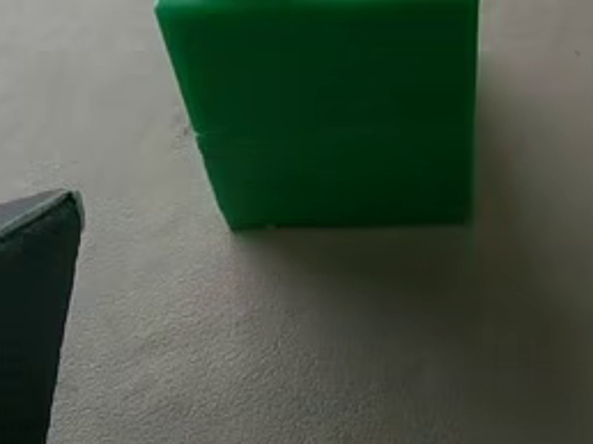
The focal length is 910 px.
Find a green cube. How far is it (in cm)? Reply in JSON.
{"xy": [322, 44], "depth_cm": 9.3}
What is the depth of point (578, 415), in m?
0.094
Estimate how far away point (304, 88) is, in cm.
9.8
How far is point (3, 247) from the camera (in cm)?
8.1
